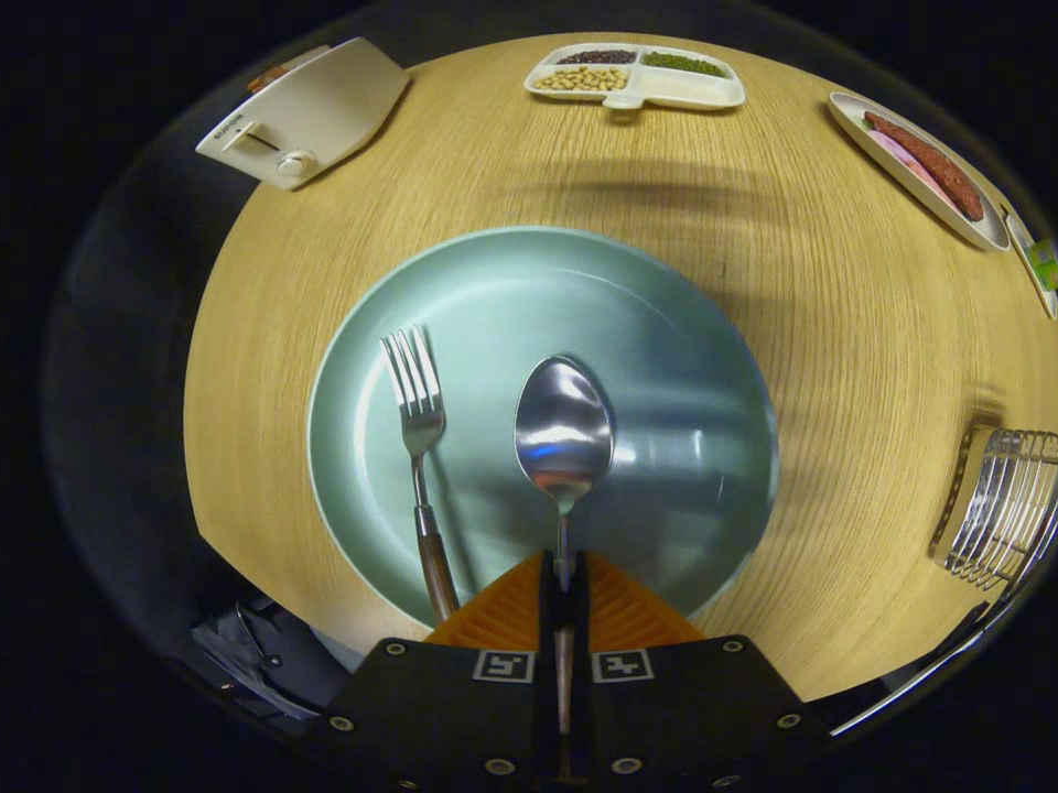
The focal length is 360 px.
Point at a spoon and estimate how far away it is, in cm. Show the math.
Location: (563, 442)
Edge pixels: (525, 474), (604, 474)
Apparent size = 604 − 525 = 79 px
True size ≈ 3.3 cm
Distance = focal length × true size / apparent size = 360 × 3.3 / 79 = 15.0 cm
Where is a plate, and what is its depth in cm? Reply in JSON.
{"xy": [525, 293], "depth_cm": 15.6}
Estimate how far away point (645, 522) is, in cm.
14.7
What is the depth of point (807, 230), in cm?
13.6
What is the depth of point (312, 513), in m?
0.198
